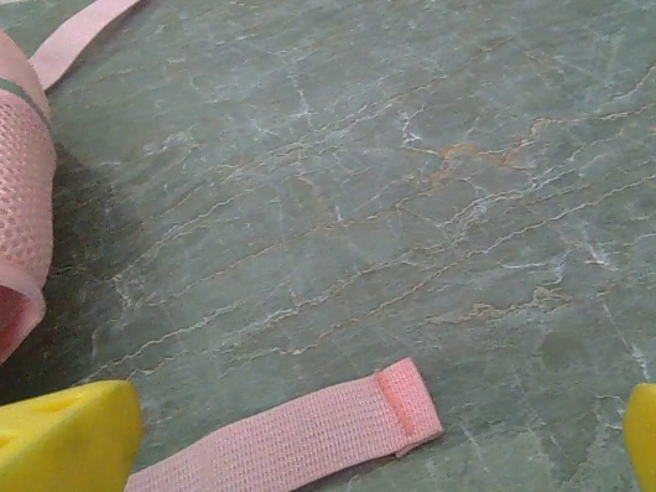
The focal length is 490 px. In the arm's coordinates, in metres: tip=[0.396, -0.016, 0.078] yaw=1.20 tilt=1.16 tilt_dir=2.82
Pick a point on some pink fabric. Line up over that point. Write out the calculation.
Pink fabric: pixel (345, 425)
Spot straight below the gripper: (407, 484)
Gap right in the image ≈ -0.018 m
Gap up in the image ≈ 0.016 m
Image right, in the arm's axes = (cos(yaw), sin(yaw)) = (cos(1.20), sin(1.20)) = (0.362, 0.932)
Image up, in the arm's axes = (-sin(yaw), cos(yaw)) = (-0.932, 0.362)
Move = gap right · image right + gap up · image up = -0.018 · (0.362, 0.932) + 0.016 · (-0.932, 0.362) = (-0.021, -0.011) m
Goal = tip + move = (0.396, -0.016) + (-0.021, -0.011) = (0.375, -0.027) m
Length of the move = √((-0.021)² + (-0.011)²) = 0.024 m
Lined up to begin with (within 0.02 m)? 0.024 ≥ 0.02, so no
